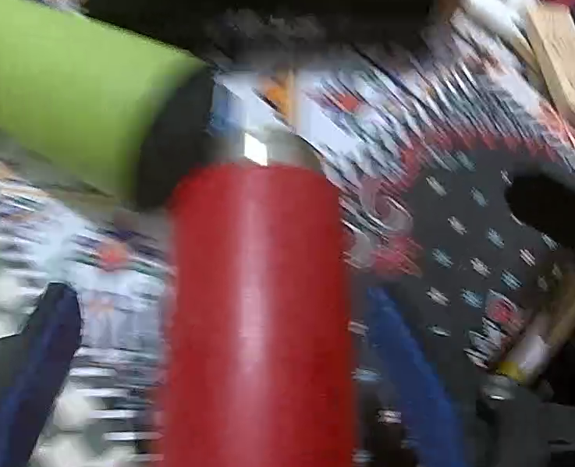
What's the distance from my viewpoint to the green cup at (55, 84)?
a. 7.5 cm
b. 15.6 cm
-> b
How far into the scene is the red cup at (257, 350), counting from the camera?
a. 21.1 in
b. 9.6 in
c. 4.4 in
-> c
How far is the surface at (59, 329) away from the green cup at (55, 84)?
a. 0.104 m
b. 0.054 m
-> a
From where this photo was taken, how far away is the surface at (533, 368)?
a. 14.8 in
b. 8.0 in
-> a
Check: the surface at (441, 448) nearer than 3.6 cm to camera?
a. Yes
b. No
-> b
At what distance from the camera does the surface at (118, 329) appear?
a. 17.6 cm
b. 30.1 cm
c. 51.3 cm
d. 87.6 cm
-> a
